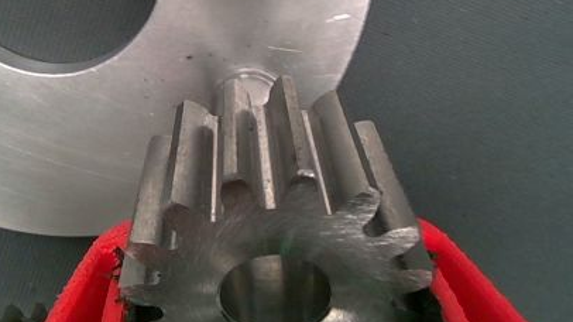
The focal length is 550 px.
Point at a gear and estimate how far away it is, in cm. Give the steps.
Location: (275, 249)
Edge pixels: (130, 300), (396, 180)
Size in the image = sqrt((396 - 130)^2 + (300 - 180)^2) = 292 px
Real size ≈ 4.0 cm
Distance from the camera = focal length * real size / size in the image = 550 * 4.0 / 292 = 7.5 cm
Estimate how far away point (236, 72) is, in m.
0.12
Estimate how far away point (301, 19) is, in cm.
11.1
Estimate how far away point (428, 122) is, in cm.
12.7
